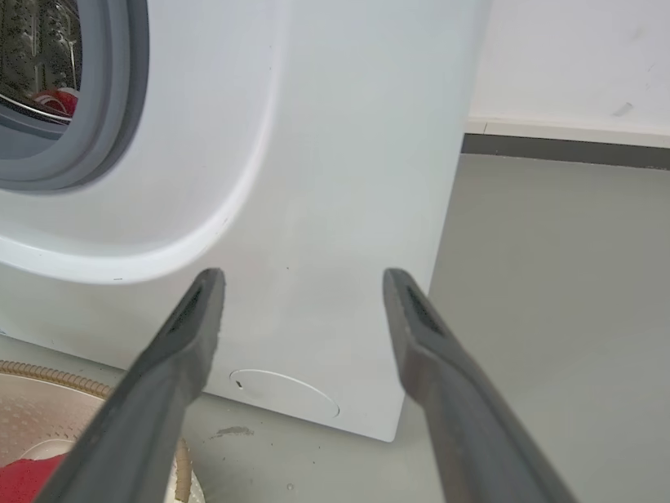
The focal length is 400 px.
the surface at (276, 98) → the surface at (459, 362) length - 0.125 m
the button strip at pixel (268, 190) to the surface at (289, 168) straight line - Not visible
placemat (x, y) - No placemat visible
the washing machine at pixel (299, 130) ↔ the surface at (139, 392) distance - 0.126 m
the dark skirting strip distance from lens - 0.749 m
